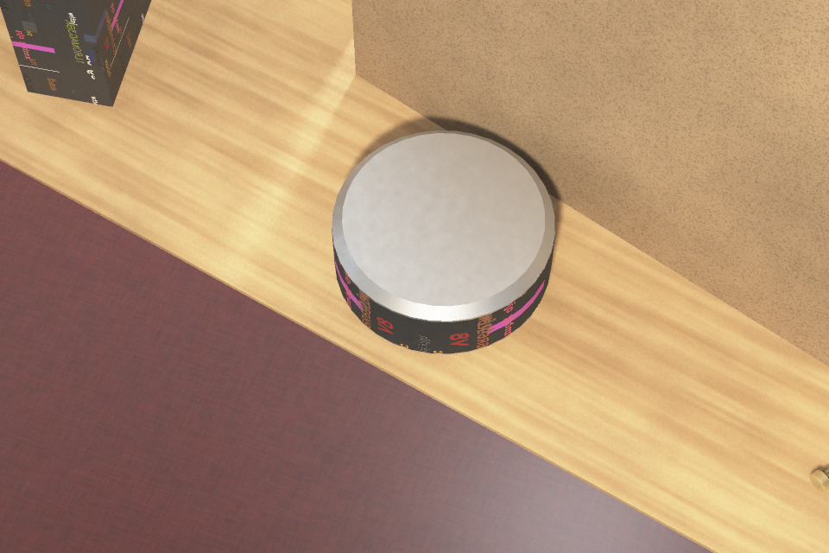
**Question:** What depth does the camera see the can at [443, 242] at? Roughly is fine. Tell me briefly.
**Answer:** The distance from the camera to the can at [443, 242] is 69 cm.

**Question:** Estimate how far from the lens the surface at [599, 104] is. Roughly is fine. Tell me briefly.
**Answer:** The surface at [599, 104] sits 67 cm from the camera.

**Question:** distance camera the surface at [458, 284]
Roughly is fine. Tell me briefly.
**Answer:** From the lens, the surface at [458, 284] is about 68 cm away.

**Question:** what is distance of the surface at [708, 220] to the camera
Roughly is fine. Tell me briefly.
**Answer:** The distance between the lens and the surface at [708, 220] is 68 cm.

**Question:** How far back from the lens is the surface at [620, 83]? Roughly is fine. Tell me briefly.
**Answer:** The surface at [620, 83] is at a depth of 65 cm.

**Question:** How far away from the viewer does the surface at [479, 173] sit? Roughly is fine. Tell me briefly.
**Answer:** The distance between the lens and the surface at [479, 173] is 70 cm.

